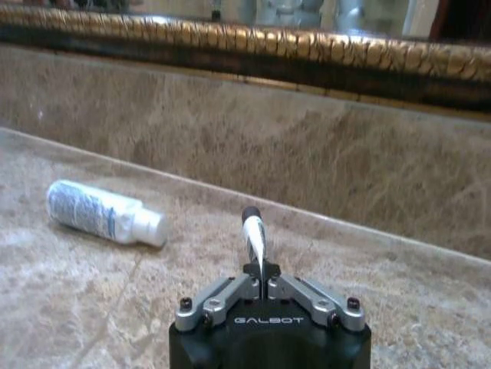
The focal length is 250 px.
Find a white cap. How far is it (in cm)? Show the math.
Location: (149, 228)
Opposite edges: (133, 222), (166, 232)
Span in pixels = √((166 − 133)² + (232 − 222)²) = 34 px
Real span ≈ 3.5 cm
Distance from the camera = focal length × real span / span in pixels = 250 × 3.5 / 34 = 25.7 cm
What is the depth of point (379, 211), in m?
0.328
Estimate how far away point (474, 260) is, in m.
0.304
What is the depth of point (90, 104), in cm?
42.8
